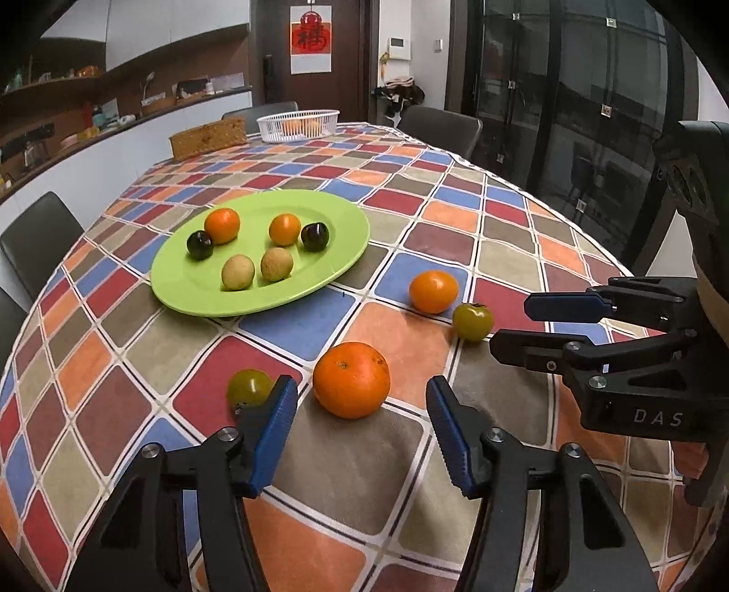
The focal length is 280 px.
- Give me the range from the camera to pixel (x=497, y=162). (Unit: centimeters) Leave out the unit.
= 142.6
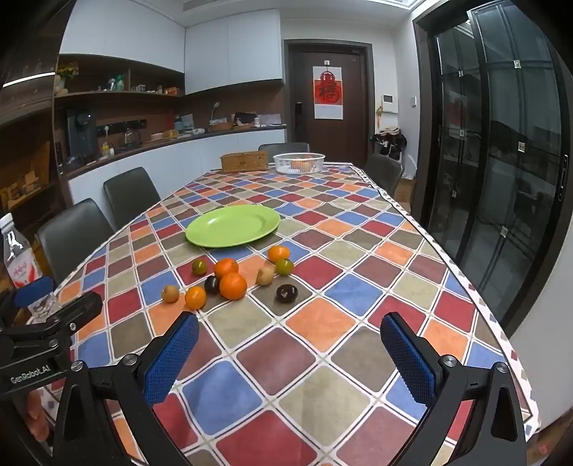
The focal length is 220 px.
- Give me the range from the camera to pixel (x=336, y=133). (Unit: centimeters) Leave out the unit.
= 228.5
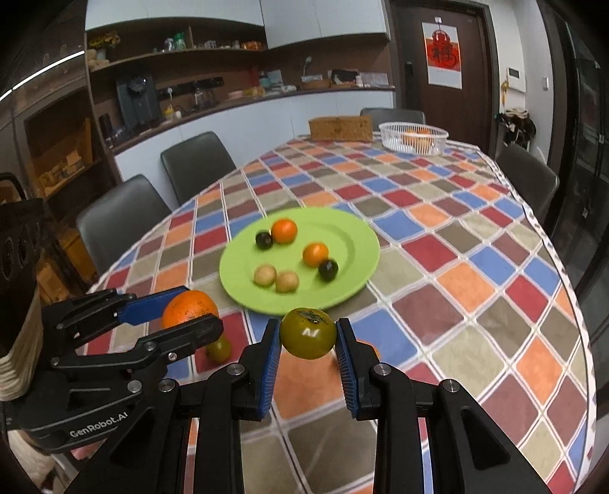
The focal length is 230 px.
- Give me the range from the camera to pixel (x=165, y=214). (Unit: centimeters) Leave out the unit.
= 79.9
